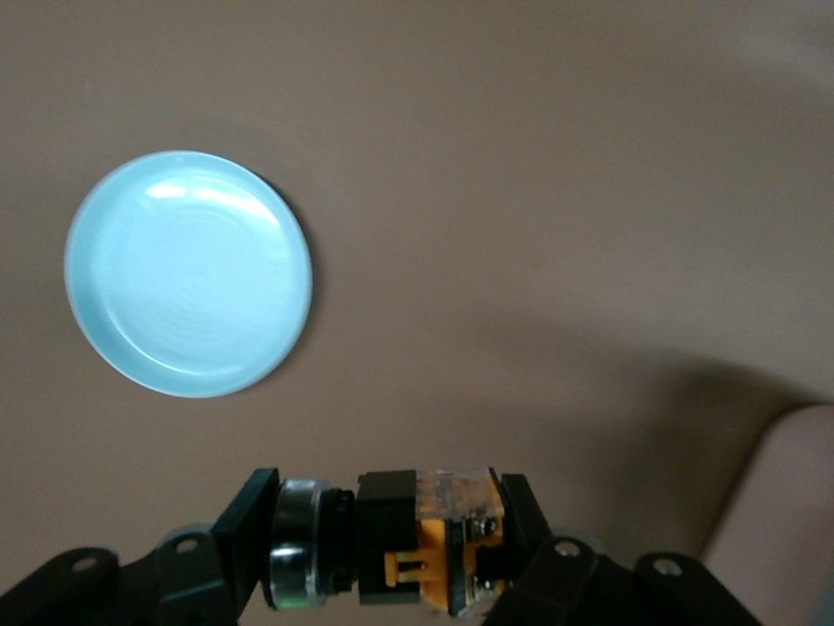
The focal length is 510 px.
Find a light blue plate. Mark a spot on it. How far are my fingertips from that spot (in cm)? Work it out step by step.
Where the fingertips would meet: pixel (389, 509), depth ≈ 16.4 cm
Light blue plate: pixel (189, 274), depth ≈ 39.0 cm
Forward = object depth - fingertip depth = 39.0 - 16.4 = 22.6 cm
Right of the fingertips ≈ -16.9 cm
Down from the fingertips ≈ -9.6 cm
Total distance = √(forward² + right² + down²) = √(22.6² + (-16.9)² + (-9.6)²) = 29.8 cm
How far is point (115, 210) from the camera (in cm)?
38.0
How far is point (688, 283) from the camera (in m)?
0.39
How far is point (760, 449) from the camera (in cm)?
40.6
